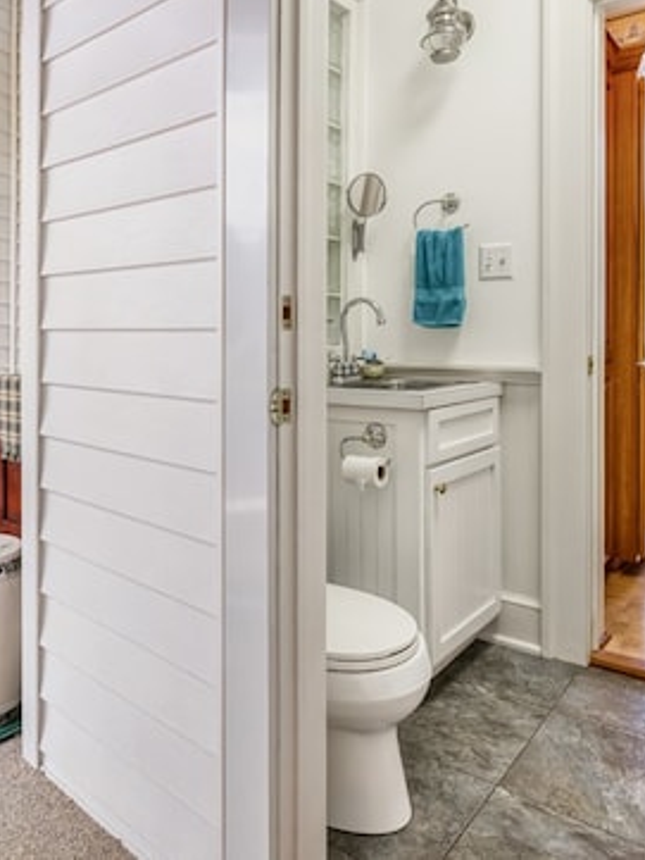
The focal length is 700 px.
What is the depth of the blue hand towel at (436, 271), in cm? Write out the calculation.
Endpoints: (439, 228), (439, 328)
Physical span ~ 35.6 cm
Span in pixels = 328 - 228 = 100 px
Depth = focal length * physical span / span in pixels = 700 * 35.6 / 100 = 249.2 cm
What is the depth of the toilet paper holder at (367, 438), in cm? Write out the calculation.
Endpoints: (339, 444), (387, 434)
Physical span ~ 14.0 cm
Span in pixels = sqrt((387 - 339)**2 + (444 - 434)**2) = 49 px
Depth = focal length * physical span / span in pixels = 700 * 14.0 / 49 = 200.0 cm
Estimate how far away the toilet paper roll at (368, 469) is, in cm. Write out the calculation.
Endpoints: (340, 470), (389, 472)
Physical span ~ 13.2 cm
Span in pixels = sqrt((389 - 340)**2 + (472 - 470)**2) = 49 px
Depth = focal length * physical span / span in pixels = 700 * 13.2 / 49 = 188.6 cm
